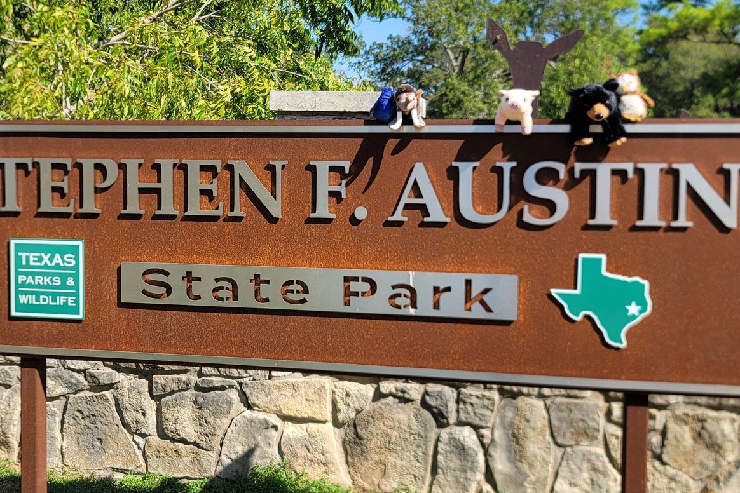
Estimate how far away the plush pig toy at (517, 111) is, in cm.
348.2
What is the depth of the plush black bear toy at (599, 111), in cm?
344.3
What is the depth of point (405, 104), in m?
3.646
